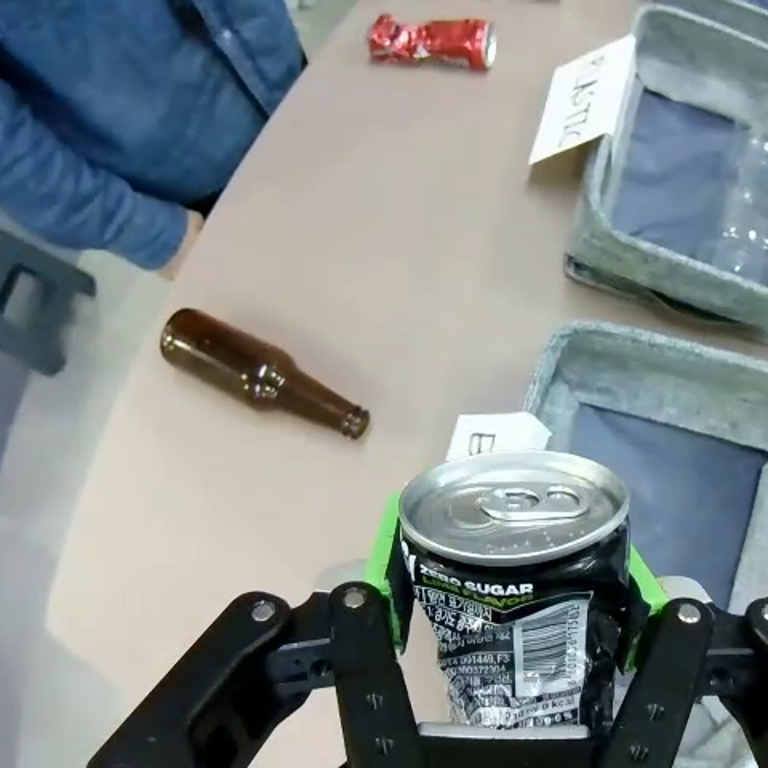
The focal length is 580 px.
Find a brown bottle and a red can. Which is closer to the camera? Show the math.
Brown bottle: at (200, 344), depth: about 41.7 cm
Red can: at (464, 40), depth: about 49.9 cm
Depths: 41.7 < 49.9
Closer to the camera: brown bottle
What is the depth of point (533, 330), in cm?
46.5
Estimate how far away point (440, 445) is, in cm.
43.9
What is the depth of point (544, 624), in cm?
12.0
